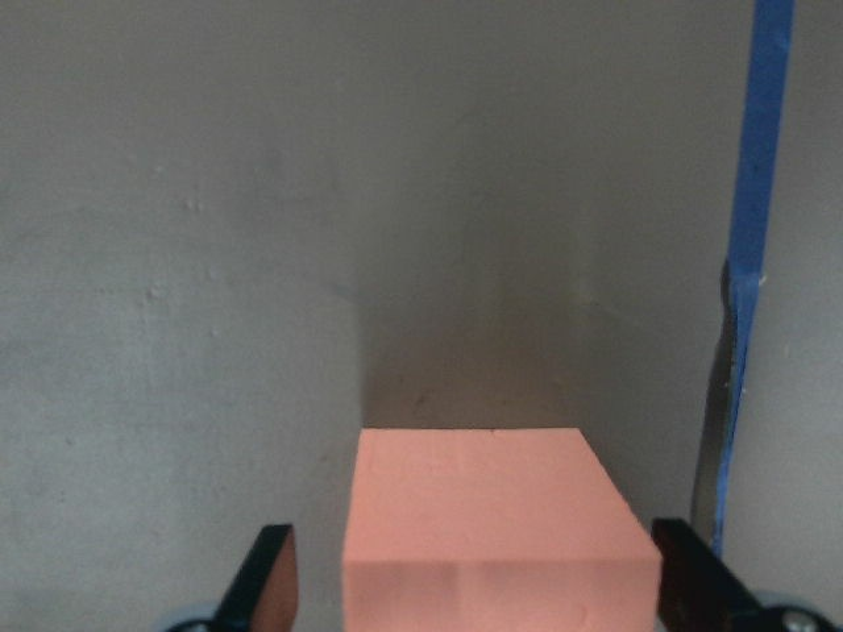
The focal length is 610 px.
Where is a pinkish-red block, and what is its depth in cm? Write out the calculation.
Pixel: (481, 529)
Edge pixels: (347, 530), (643, 530)
Size in pixels = 643 - 347 = 296 px
True size ≈ 6.0 cm
Depth = focal length × true size / size in pixels = 610 × 6.0 / 296 = 12.4 cm
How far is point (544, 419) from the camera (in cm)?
17.4
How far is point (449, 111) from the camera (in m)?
0.152
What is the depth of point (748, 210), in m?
0.162
